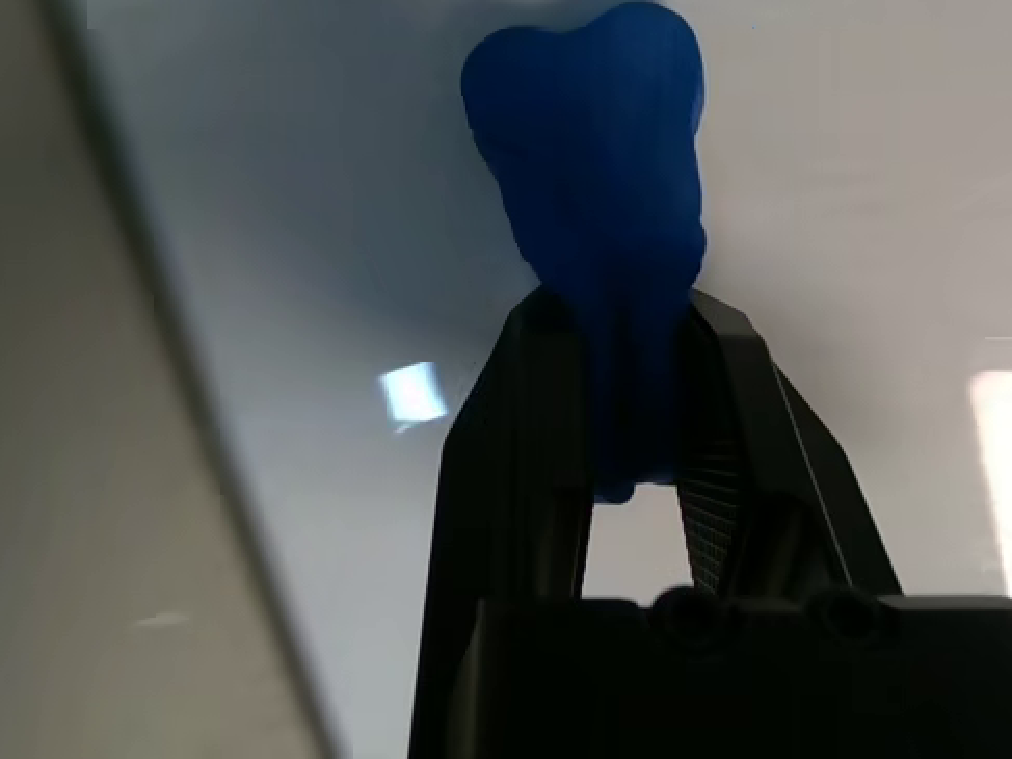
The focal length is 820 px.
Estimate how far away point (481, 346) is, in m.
0.16
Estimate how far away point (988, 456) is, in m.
0.17
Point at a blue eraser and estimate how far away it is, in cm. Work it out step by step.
Location: (584, 115)
Opposite edges: (572, 32), (667, 482)
Apparent size = sqrt((667 - 572)^2 + (482 - 32)^2) = 460 px
True size ≈ 7.2 cm
Depth = focal length * true size / apparent size = 820 * 7.2 / 460 = 12.8 cm
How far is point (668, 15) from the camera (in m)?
0.14
